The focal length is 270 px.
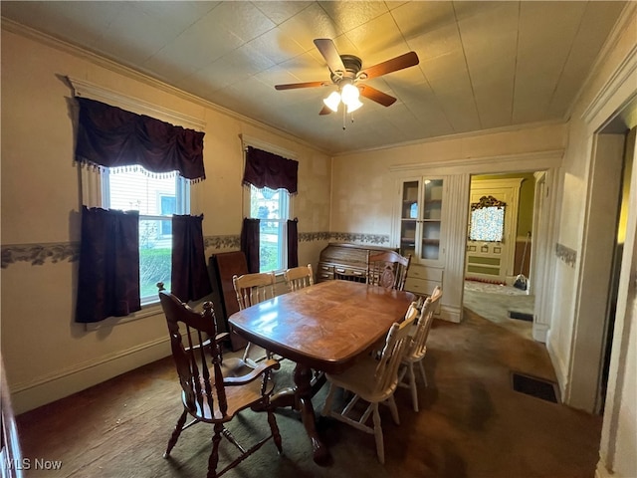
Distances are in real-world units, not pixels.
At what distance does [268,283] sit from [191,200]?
1211 millimetres

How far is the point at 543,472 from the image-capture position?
60.0 inches

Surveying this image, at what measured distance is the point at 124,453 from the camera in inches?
62.3

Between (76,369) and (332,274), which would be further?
(332,274)

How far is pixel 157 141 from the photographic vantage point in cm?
244

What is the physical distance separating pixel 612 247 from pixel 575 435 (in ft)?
4.28

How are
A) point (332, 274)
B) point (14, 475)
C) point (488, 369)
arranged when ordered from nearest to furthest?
point (14, 475) < point (488, 369) < point (332, 274)

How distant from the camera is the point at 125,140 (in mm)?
2229

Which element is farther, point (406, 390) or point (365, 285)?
point (365, 285)

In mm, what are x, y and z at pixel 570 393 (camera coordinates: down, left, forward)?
(1193, -1946, 2092)

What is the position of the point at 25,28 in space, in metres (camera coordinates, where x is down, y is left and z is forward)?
(-1.35, 1.88, 1.74)

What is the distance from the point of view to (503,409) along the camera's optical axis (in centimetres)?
203

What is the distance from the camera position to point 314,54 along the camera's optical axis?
195cm

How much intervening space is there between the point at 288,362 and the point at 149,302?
56.3 inches

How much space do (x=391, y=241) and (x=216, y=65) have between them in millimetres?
3232

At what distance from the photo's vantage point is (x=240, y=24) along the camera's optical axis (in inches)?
66.0

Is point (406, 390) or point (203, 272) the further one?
point (203, 272)

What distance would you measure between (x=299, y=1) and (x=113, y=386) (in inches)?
118

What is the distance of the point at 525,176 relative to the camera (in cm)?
586

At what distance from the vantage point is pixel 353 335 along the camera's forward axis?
1565mm

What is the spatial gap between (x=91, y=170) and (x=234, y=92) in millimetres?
1396

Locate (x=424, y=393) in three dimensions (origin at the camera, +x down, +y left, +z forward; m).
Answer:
(1.25, -0.86, 2.19)

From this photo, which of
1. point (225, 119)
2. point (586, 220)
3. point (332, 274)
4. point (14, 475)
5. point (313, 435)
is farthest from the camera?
point (332, 274)
